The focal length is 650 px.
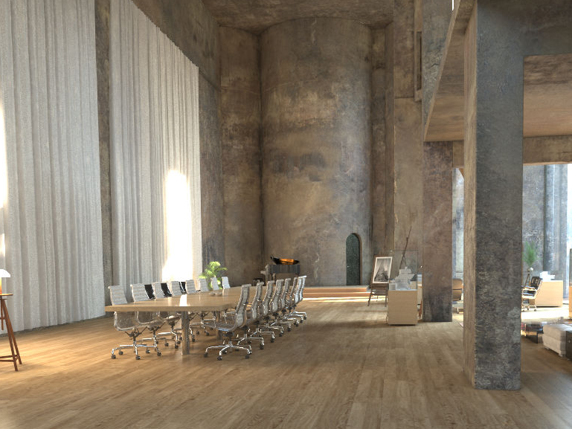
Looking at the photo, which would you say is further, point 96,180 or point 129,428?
point 96,180

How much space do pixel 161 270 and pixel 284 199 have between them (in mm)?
9402

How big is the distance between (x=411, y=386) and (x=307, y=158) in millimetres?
22104

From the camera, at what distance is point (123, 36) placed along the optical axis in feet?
60.7

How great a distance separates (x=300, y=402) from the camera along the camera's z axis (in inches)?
232

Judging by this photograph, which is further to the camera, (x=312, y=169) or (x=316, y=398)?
(x=312, y=169)

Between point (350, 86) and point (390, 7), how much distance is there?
340 centimetres

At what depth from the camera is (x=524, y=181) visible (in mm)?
20127

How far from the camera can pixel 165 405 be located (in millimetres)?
5868

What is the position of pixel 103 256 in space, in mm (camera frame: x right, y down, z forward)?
(-4685, 1070, 16778)

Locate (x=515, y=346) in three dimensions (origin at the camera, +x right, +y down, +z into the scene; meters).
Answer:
(2.29, 1.30, 6.39)

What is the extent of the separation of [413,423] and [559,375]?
292cm

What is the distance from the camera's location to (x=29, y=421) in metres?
5.33

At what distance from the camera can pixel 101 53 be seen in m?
17.5

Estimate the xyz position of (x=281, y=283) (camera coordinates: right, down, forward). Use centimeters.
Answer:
(-8, 127, 1196)

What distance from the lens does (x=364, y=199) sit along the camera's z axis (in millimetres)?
28965

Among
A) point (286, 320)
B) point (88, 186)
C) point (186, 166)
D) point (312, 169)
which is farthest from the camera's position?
point (312, 169)

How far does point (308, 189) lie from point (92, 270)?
1387 cm

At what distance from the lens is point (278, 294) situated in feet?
39.1

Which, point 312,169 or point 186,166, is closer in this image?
point 186,166

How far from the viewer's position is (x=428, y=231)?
46.4 feet

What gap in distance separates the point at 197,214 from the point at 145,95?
230 inches

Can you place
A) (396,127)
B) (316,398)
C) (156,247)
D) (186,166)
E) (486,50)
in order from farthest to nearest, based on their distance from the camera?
(186,166) > (396,127) > (156,247) > (486,50) > (316,398)
